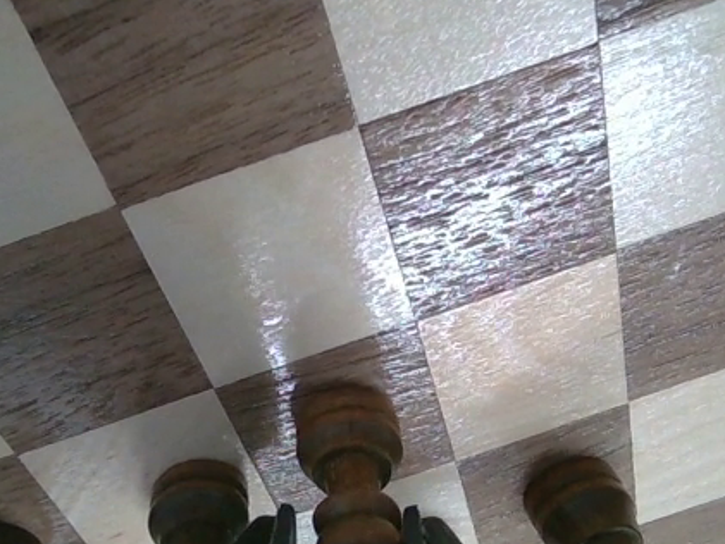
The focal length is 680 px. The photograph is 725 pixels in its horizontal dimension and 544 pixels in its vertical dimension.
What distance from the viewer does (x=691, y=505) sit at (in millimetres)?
128

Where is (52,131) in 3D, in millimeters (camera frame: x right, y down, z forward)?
(-35, -16, 76)

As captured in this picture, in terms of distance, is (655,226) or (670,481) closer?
(655,226)

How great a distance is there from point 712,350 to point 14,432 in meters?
0.108

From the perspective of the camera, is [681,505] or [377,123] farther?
[681,505]

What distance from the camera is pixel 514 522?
0.122m

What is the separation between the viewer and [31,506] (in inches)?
3.94

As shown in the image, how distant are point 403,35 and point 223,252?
3.4 cm

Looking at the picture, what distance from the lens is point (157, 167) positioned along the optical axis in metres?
0.080

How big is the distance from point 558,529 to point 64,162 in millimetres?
93

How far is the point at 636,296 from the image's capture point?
4.04 inches

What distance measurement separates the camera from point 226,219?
0.278 ft

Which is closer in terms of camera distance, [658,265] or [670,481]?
[658,265]

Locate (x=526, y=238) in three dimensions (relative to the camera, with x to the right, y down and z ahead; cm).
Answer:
(2.2, -0.5, 9.4)

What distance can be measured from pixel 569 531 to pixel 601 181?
5.7cm

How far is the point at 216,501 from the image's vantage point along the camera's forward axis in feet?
0.321

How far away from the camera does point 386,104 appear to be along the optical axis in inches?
3.23

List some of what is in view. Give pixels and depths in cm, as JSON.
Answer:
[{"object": "board", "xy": [481, 191], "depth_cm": 9.0}]
